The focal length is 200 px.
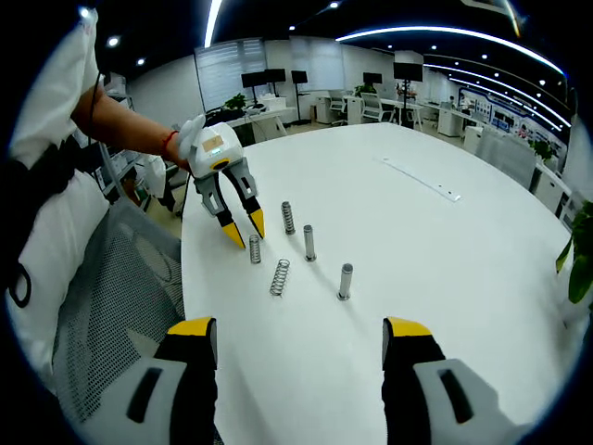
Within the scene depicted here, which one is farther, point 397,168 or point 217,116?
point 217,116

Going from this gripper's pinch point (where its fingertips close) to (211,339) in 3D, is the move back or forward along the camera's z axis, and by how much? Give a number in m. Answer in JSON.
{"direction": "back", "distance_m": 0.054}

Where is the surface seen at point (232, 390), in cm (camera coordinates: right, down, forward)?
(-7.5, 17.6, 15.0)

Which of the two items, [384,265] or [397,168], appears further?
[397,168]

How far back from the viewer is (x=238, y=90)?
349.4cm

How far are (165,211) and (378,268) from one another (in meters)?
2.517

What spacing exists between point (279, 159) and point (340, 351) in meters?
0.584

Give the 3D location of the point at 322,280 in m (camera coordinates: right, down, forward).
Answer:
(0.031, 0.069, 0.258)

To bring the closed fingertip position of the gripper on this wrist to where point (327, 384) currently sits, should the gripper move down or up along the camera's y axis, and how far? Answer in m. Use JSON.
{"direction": "down", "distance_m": 0.097}

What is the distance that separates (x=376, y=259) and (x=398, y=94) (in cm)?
500.1

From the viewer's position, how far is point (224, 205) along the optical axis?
284mm

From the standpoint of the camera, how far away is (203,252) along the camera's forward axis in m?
0.321

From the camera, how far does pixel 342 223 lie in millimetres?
342

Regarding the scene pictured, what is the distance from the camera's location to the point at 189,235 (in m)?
0.364

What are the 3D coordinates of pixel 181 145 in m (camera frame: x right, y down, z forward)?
(-0.146, -0.104, 0.191)

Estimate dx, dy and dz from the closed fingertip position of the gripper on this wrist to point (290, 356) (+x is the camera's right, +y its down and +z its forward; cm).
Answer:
(-1.5, 7.8, 5.7)

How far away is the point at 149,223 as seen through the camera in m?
0.297

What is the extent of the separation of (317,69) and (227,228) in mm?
5487

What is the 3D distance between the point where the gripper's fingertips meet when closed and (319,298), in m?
0.117

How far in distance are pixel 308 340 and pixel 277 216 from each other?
0.799ft

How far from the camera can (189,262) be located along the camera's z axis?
0.304 metres

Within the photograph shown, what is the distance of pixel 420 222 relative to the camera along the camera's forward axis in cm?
32.0

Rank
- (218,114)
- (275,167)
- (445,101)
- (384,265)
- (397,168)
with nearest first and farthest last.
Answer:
1. (384,265)
2. (397,168)
3. (275,167)
4. (218,114)
5. (445,101)

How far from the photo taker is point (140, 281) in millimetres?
233

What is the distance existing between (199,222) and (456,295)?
1.632 ft

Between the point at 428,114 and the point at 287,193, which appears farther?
the point at 428,114

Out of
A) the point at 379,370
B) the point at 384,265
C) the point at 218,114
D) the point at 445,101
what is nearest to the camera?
the point at 379,370
